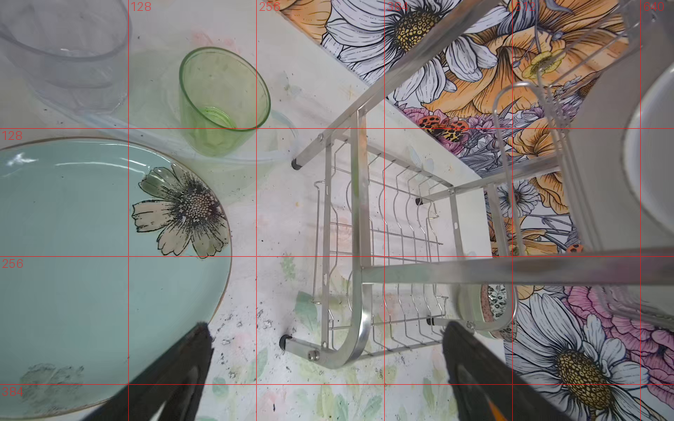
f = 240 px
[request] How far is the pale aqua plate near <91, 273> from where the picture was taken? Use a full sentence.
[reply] The pale aqua plate near <91, 273> appears at a camera distance of 21.1 cm.
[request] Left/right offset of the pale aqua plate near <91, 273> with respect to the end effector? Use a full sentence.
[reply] To line the gripper up with the pale aqua plate near <91, 273>, it needs to move 20.9 cm left.
